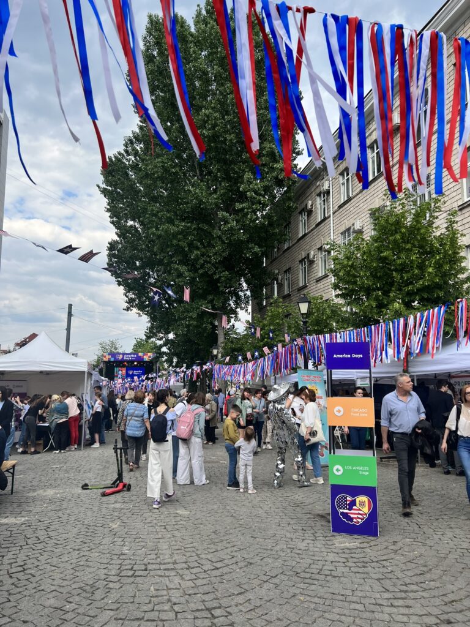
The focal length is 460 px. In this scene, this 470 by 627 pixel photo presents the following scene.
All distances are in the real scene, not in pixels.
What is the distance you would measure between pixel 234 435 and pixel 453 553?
4.41m

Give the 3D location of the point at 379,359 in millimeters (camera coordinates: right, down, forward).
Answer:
(3553, 1124, 11281)

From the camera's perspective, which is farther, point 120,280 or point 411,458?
point 120,280

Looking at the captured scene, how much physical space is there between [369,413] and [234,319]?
23.2 meters

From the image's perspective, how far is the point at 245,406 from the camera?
499 inches

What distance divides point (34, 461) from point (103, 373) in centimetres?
2894

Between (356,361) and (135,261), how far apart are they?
1074 inches

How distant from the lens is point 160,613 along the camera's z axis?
3.69 metres

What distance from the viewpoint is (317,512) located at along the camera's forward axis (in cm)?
684

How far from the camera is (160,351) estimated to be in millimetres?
34469

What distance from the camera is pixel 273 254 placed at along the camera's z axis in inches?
1412

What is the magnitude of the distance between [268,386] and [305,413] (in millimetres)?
19554

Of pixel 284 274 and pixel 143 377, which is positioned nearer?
pixel 284 274

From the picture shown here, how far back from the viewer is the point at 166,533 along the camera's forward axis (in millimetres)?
5836

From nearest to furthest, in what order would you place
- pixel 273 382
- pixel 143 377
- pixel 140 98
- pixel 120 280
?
1. pixel 140 98
2. pixel 273 382
3. pixel 120 280
4. pixel 143 377

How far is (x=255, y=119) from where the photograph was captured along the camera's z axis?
5047 mm

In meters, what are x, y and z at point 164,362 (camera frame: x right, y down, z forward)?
(-5.46, 3.76, 35.34)

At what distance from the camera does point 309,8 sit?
5.09 m

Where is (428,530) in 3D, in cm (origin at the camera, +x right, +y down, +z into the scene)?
(244, 275, 579)

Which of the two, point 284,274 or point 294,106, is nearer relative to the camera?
point 294,106

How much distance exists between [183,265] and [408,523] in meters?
21.5

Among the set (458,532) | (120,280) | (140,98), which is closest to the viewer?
(140,98)

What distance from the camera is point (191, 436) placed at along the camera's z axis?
30.6 ft
